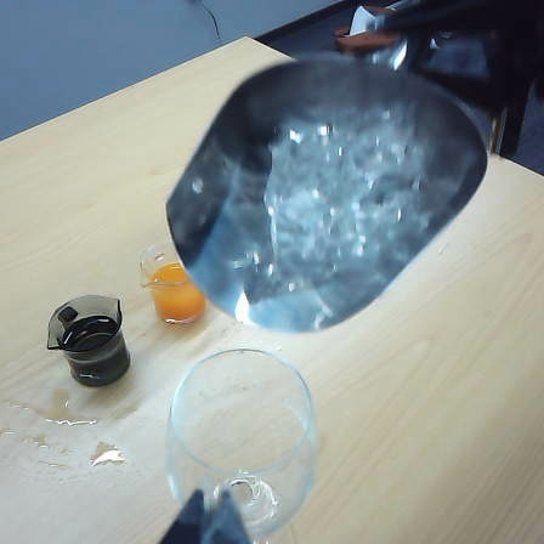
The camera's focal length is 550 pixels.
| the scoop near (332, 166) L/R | Right. |
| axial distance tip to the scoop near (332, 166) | 0.189 m. |
